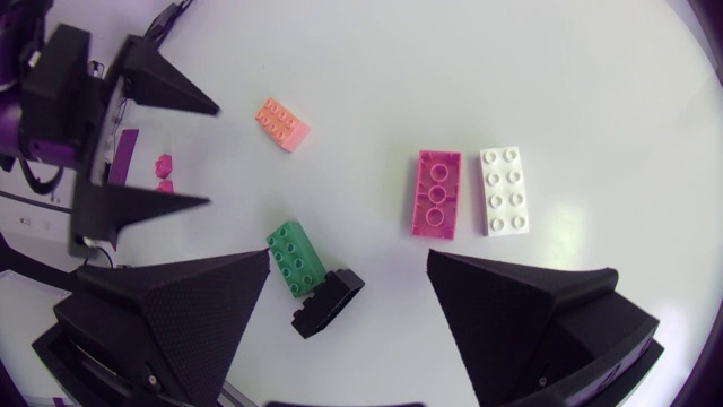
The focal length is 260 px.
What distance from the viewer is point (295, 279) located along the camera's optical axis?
207 millimetres

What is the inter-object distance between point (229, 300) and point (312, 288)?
0.137 metres

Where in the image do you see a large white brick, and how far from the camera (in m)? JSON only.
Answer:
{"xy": [503, 190], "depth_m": 0.156}

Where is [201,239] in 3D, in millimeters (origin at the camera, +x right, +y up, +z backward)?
(-201, -65, -298)

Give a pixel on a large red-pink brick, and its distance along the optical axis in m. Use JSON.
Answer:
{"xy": [436, 193], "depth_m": 0.177}

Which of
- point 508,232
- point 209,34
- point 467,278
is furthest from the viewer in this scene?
point 209,34

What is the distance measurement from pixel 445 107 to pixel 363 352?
223mm

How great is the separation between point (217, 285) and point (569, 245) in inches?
8.78

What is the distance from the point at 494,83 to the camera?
188mm

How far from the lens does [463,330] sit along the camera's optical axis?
0.075 metres

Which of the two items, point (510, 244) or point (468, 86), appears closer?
point (510, 244)

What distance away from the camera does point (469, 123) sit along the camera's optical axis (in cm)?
19.3

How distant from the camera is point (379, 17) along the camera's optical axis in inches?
9.87

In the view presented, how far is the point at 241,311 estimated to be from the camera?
81 mm

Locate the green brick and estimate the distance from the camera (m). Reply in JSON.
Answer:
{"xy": [296, 256], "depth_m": 0.211}

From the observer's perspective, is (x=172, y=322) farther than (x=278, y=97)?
No

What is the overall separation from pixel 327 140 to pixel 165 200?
0.515ft

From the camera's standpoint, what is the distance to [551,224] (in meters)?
0.152

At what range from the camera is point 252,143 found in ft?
0.938

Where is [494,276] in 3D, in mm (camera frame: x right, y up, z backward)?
(40, -24, -62)
